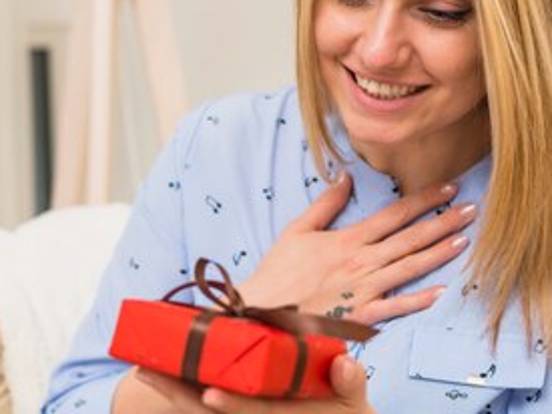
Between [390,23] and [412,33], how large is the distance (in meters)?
0.02

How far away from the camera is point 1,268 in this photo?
132cm

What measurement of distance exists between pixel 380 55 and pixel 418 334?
22 cm

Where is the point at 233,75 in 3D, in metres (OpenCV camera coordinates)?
(-0.07, -0.22, 2.32)

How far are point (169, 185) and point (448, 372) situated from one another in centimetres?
33

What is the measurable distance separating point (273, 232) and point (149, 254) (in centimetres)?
11

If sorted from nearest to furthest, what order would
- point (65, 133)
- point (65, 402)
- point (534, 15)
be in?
1. point (534, 15)
2. point (65, 402)
3. point (65, 133)

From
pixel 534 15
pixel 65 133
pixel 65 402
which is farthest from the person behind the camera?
pixel 65 133

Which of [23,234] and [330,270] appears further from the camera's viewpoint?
[23,234]

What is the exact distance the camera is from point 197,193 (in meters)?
1.24

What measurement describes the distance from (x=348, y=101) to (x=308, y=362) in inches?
14.5

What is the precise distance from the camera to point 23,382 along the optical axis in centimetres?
128

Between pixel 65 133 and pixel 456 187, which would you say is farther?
pixel 65 133

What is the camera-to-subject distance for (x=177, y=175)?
1.26 metres

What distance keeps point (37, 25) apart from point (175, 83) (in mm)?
673

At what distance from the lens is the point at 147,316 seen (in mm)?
776

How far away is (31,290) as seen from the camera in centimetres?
133

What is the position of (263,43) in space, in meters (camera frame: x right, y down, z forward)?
(-0.02, -0.26, 2.23)

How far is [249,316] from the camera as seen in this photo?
79cm

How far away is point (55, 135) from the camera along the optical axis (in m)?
2.44

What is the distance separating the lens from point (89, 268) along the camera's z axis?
1387 mm

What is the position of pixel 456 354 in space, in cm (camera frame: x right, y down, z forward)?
(14, 11, 107)

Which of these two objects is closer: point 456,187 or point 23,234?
point 456,187
